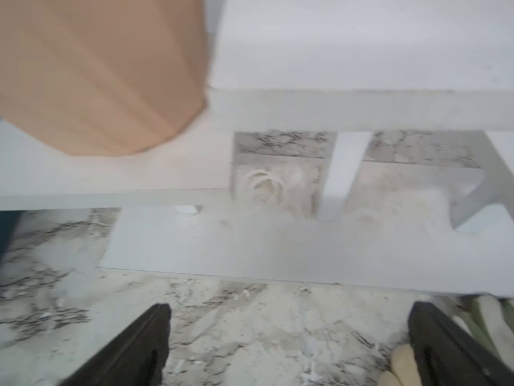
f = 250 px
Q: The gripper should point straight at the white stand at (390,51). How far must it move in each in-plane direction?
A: right 3.3 centimetres; up 8.5 centimetres
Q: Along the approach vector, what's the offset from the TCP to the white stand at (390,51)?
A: 2.8 centimetres
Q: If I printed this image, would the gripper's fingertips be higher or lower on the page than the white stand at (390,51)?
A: lower
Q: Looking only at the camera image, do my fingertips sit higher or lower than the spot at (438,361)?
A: higher
